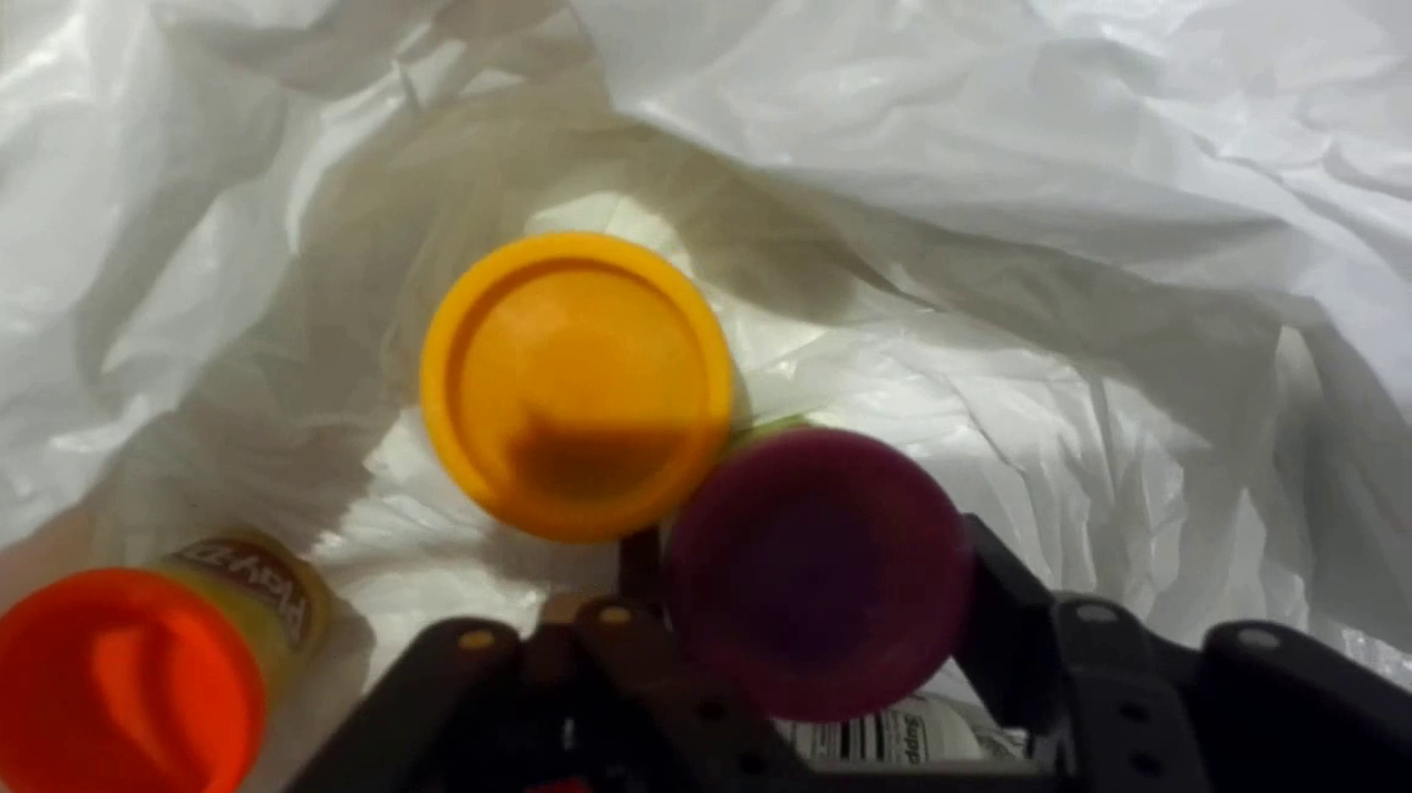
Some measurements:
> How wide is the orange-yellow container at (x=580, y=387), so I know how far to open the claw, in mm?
About 50 millimeters across.
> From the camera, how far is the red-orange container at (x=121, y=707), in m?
Somewhere near 0.164 meters.
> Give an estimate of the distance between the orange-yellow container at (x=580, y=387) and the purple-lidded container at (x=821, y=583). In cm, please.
It comes to 5.1 centimeters.
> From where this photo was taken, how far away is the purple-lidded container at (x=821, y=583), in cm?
I'd say 14.8 centimeters.
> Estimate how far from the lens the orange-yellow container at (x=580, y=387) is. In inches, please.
Somewhere near 5.7 inches.
